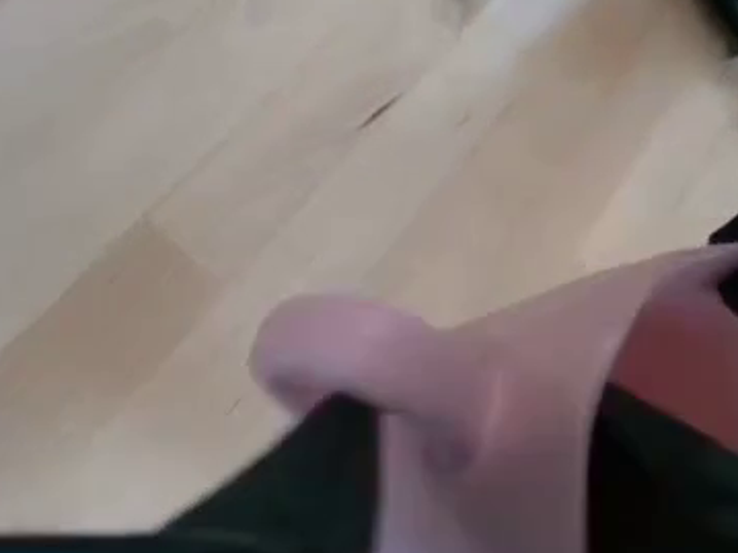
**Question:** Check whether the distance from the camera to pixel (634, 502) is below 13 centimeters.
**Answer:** Yep.

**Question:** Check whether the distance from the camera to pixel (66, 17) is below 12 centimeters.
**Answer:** Nope.

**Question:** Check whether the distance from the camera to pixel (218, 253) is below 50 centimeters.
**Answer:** Yep.

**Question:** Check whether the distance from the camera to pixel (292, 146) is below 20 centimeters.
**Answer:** Nope.

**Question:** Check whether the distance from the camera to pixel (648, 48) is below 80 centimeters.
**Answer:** Yep.

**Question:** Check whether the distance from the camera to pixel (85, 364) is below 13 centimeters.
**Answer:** Nope.

